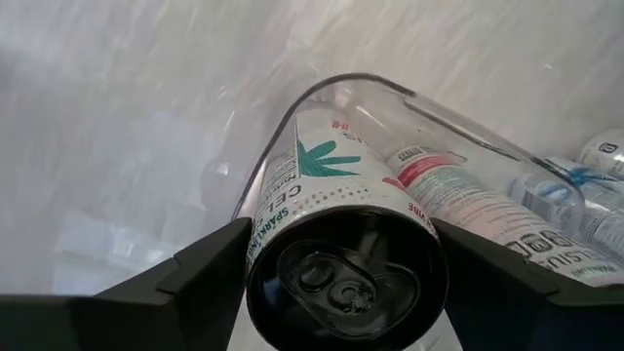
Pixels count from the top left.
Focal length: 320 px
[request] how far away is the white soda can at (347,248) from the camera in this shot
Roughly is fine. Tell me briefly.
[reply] Depth: 8 centimetres.
